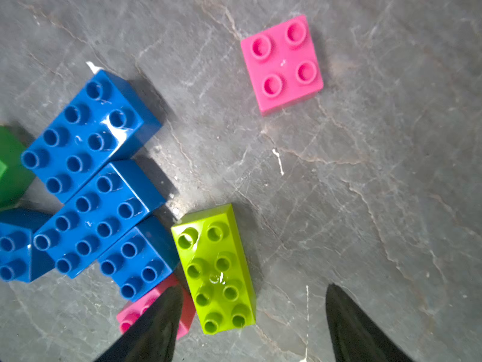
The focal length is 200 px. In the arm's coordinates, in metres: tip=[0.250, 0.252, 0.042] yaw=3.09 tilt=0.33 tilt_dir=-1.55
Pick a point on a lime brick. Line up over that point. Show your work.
Lime brick: pixel (218, 269)
Going straight down, the gripper lands at: (257, 257)
Gap right in the image ≈ -0.020 m
Gap up in the image ≈ 0.005 m (measured parallel to the ground, though from here the point appears below the landing spot)
Image right, in the arm's axes = (cos(yaw), sin(yaw)) = (cos(3.09), sin(3.09)) = (-0.999, 0.052)
Image up, in the arm's axes = (-sin(yaw), cos(yaw)) = (-0.052, -0.999)
Move = gap right * image right + gap up * image up = -0.020 * (-0.999, 0.052) + 0.005 * (-0.052, -0.999) = (0.020, -0.006) m
New position = tip + move = (0.250, 0.252) + (0.020, -0.006) = (0.270, 0.246) m
Length of the move = sqrt(0.020^2 + (-0.006)^2) = 0.021 m
Already lined up (within 0.02 m)? 0.021 >= 0.02, so no
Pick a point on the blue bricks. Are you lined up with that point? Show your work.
Blue bricks: pixel (96, 135)
Going straight down, the gripper lands at: (257, 257)
Gap right in the image ≈ -0.079 m
Gap up in the image ≈ 0.069 m
Image right, in the arm's axes = (cos(yaw), sin(yaw)) = (cos(3.09), sin(3.09)) = (-0.999, 0.052)
Image up, in the arm's axes = (-sin(yaw), cos(yaw)) = (-0.052, -0.999)
Move = gap right * image right + gap up * image up = -0.079 * (-0.999, 0.052) + 0.069 * (-0.052, -0.999) = (0.075, -0.073) m
New position = tip + move = (0.250, 0.252) + (0.075, -0.073) = (0.325, 0.179) m
Length of the move = sqrt(0.075^2 + (-0.073)^2) = 0.105 m
Lined up (within 0.02 m)? 0.105 >= 0.02, so no
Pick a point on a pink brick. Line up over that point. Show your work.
Pink brick: pixel (282, 63)
Going straight down, the gripper lands at: (257, 257)
Gap right in the image ≈ 0.011 m
Gap up in the image ≈ 0.101 m
Image right, in the arm's axes = (cos(yaw), sin(yaw)) = (cos(3.09), sin(3.09)) = (-0.999, 0.052)
Image up, in the arm's axes = (-sin(yaw), cos(yaw)) = (-0.052, -0.999)
Move = gap right * image right + gap up * image up = 0.011 * (-0.999, 0.052) + 0.101 * (-0.052, -0.999) = (-0.016, -0.100) m
New position = tip + move = (0.250, 0.252) + (-0.016, -0.100) = (0.234, 0.152) m
Length of the move = sqrt((-0.016)^2 + (-0.100)^2) = 0.101 m
Already lined up (within 0.02 m)? 0.101 >= 0.02, so no
